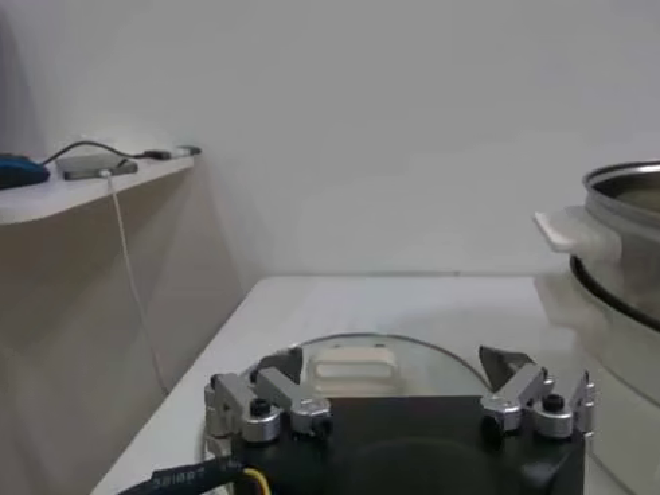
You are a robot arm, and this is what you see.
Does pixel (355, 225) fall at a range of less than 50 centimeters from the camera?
No.
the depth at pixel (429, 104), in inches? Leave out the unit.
25.3
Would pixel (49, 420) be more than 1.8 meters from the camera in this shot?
No.
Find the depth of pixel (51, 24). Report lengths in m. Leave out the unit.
0.702
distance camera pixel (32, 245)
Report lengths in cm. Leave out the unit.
82.7
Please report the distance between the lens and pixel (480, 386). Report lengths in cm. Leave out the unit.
44.3
